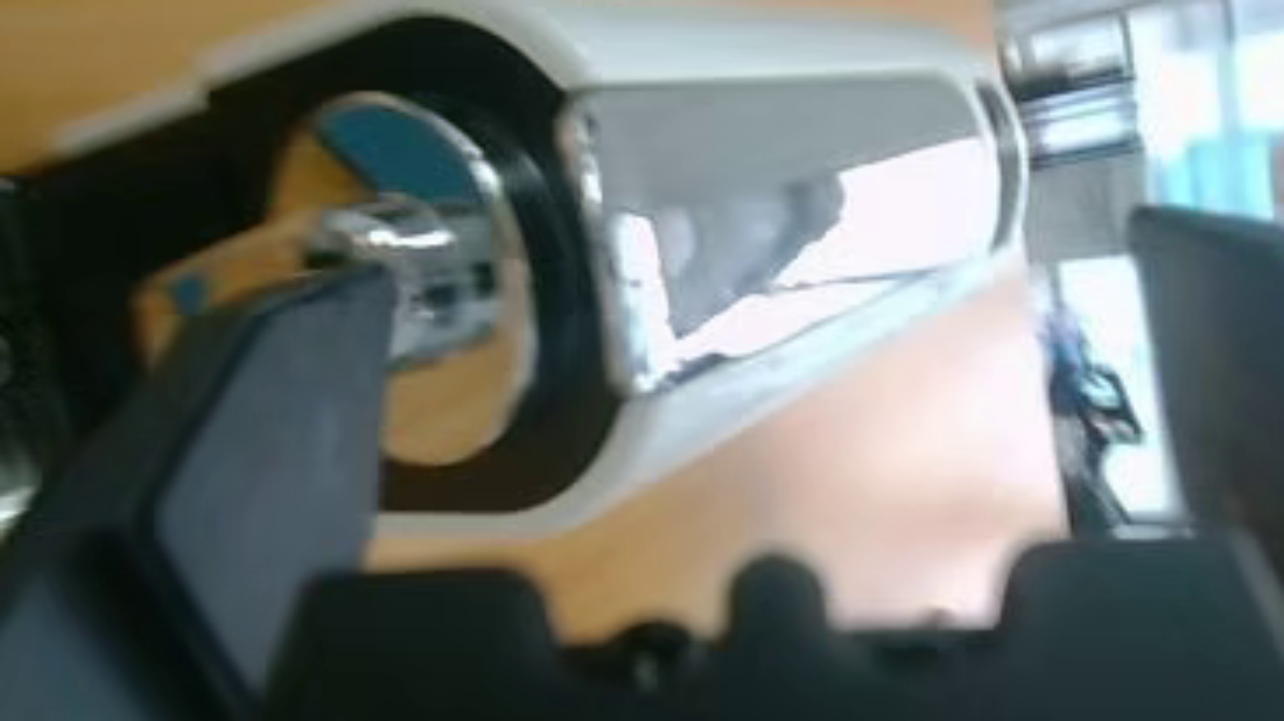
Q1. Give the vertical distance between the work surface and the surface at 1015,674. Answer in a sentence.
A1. Measured up from the work surface, the surface at 1015,674 is at 298 mm.

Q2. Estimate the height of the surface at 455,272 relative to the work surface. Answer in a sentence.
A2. Measured up from the work surface, the surface at 455,272 is at 187 mm.

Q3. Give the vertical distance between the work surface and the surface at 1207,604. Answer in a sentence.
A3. Relative to the work surface, the height of the surface at 1207,604 is 306 mm.

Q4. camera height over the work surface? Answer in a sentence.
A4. The camera is 316 mm above the work surface.

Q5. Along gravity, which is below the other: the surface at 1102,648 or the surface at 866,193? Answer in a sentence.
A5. The one that's lower is the surface at 866,193.

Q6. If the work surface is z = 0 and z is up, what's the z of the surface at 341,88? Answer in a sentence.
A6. The surface at 341,88 is 152 mm above the work surface.

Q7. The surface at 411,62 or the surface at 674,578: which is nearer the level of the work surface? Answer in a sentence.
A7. The one that's lower is the surface at 674,578.

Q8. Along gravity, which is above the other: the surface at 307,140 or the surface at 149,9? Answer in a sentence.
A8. Of the surface at 307,140 and the surface at 149,9, the surface at 307,140 is higher.

